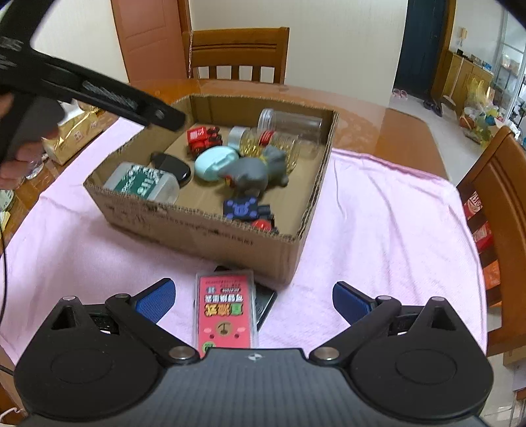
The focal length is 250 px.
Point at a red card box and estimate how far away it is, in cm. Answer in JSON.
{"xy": [225, 312], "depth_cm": 20.4}
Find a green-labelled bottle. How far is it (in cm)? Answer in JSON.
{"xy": [144, 183], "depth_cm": 25.4}
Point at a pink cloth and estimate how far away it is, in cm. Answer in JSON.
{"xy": [388, 223], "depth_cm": 27.5}
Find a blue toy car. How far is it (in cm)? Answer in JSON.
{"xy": [247, 210], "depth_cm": 24.1}
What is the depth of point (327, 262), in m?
0.251
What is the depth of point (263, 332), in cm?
21.0
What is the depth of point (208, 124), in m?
0.408
